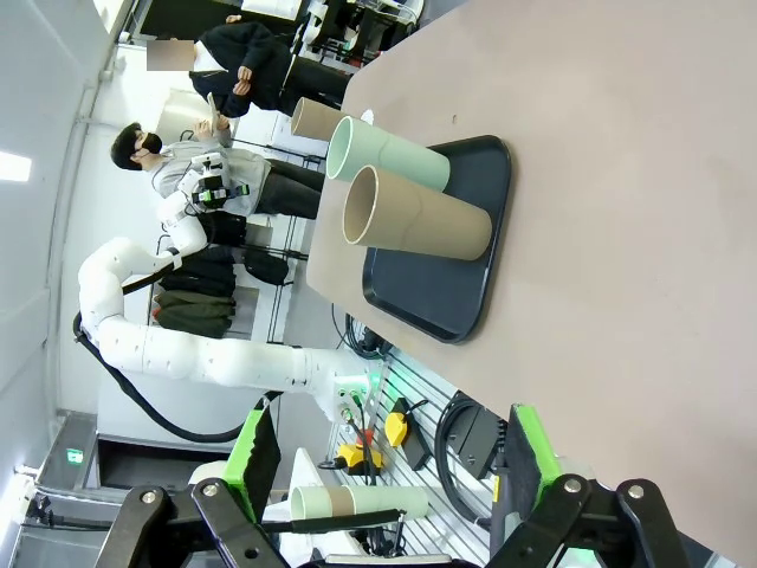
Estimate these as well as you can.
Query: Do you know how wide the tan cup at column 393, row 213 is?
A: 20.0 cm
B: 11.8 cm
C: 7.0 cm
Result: C: 7.0 cm
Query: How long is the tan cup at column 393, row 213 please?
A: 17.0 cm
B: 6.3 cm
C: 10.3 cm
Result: A: 17.0 cm
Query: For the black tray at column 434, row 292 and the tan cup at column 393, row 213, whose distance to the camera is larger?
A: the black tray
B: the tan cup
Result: A: the black tray
